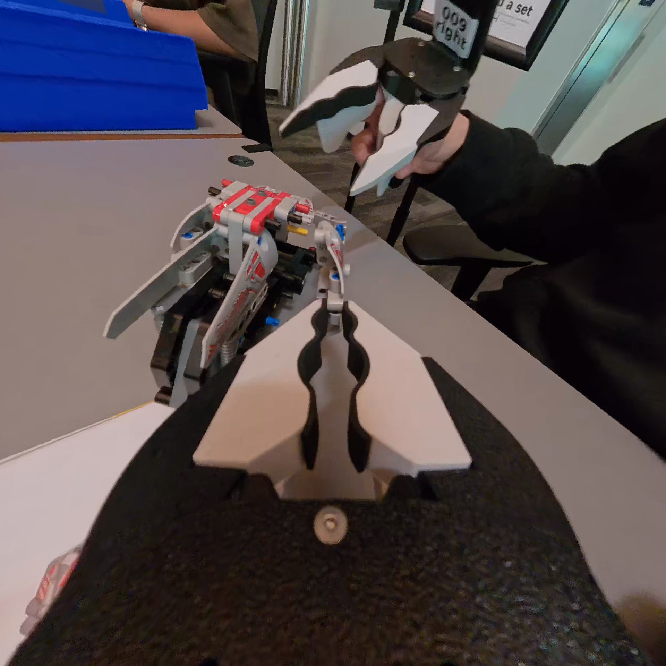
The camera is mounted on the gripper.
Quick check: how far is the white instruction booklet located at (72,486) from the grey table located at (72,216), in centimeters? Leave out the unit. 23.9
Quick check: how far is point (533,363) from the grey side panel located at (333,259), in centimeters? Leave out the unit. 22.6
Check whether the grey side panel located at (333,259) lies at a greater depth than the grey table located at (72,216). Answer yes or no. no
